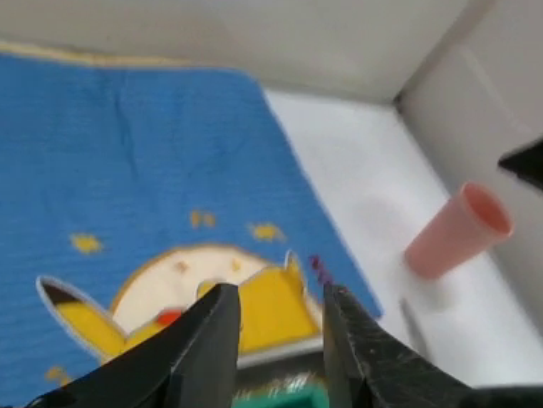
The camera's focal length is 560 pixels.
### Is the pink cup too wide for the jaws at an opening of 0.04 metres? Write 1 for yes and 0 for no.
1

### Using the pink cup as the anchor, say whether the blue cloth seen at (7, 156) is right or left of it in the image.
Left

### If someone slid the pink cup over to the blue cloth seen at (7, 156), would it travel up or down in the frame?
Up

